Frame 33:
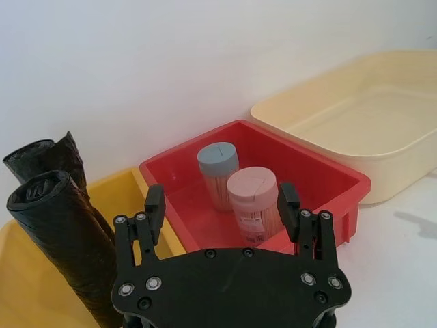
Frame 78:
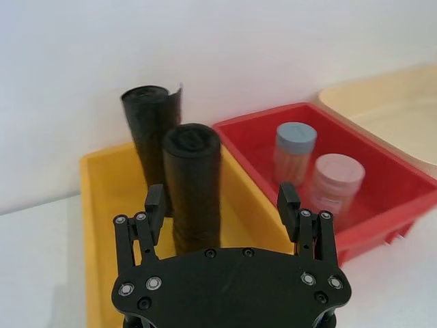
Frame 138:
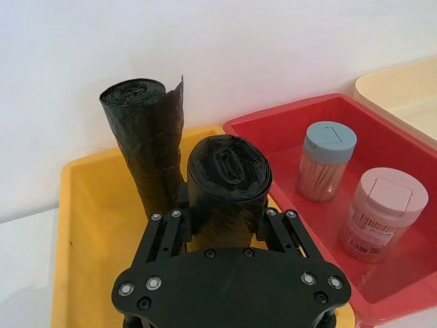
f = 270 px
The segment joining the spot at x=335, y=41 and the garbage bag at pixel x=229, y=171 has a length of 294 mm.
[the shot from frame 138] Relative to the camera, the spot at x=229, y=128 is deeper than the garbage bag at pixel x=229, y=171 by 181 mm.
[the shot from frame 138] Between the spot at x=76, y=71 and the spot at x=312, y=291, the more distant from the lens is the spot at x=76, y=71.
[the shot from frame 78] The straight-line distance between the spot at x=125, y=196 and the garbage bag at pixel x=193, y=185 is 218 mm.
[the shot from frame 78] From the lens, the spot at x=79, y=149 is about 366 mm away.
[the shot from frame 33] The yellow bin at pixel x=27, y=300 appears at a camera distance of 295 mm.
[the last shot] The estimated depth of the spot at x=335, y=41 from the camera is 338 mm.
